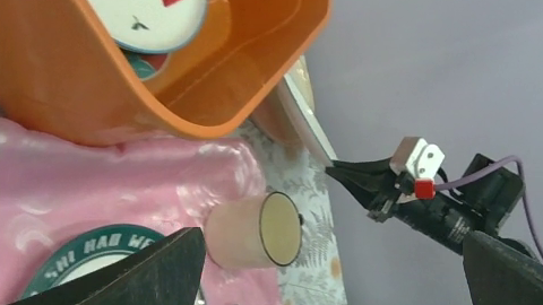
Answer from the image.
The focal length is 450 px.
What's the distance between the gripper's fingertips and the orange plastic bin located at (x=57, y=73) (centimetres)? Answer in JSON. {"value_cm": 23.2}
